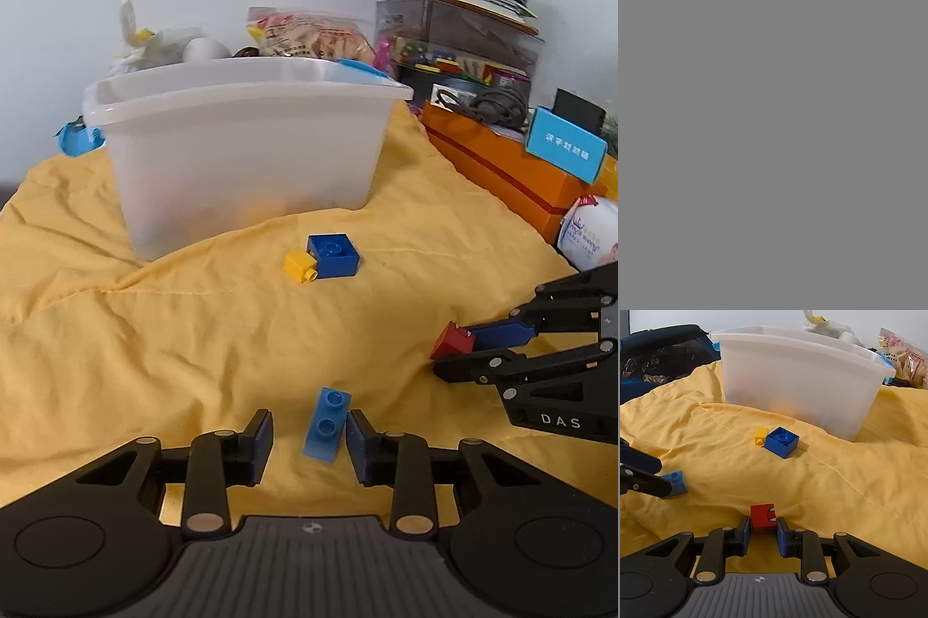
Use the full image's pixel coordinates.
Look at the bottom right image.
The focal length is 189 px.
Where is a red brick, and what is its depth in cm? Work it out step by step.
Location: (763, 518)
Edges: (761, 504), (765, 532)
Apparent size = √((765 − 761)² + (532 − 504)²) = 28 px
Actual size ≈ 2.1 cm
Distance from the camera = focal length × actual size / apparent size = 189 × 2.1 / 28 = 14.2 cm
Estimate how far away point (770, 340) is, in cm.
18.3
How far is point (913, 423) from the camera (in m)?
0.287
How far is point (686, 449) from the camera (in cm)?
21.7
